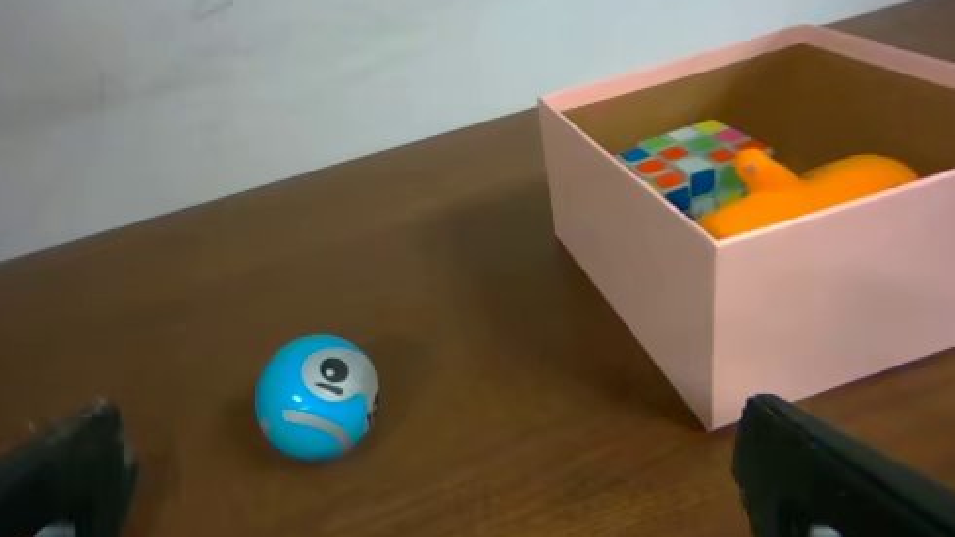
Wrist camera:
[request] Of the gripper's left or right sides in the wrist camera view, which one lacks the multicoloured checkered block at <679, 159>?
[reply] left
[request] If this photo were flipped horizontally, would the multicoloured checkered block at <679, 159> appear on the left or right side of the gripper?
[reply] left
